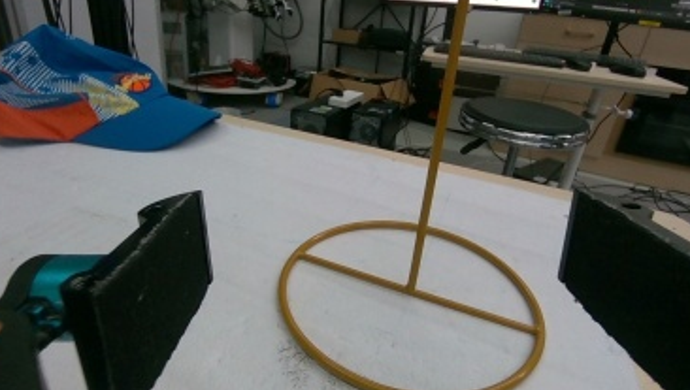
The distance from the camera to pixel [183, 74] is 3002mm.
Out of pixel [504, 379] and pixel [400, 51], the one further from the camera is pixel [400, 51].
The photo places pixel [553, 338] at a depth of 232mm.
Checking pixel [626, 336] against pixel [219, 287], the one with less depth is pixel [626, 336].
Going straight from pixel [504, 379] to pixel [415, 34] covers 3120mm.
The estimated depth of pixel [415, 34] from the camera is 3017mm.
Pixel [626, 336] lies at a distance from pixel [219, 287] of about 211mm.
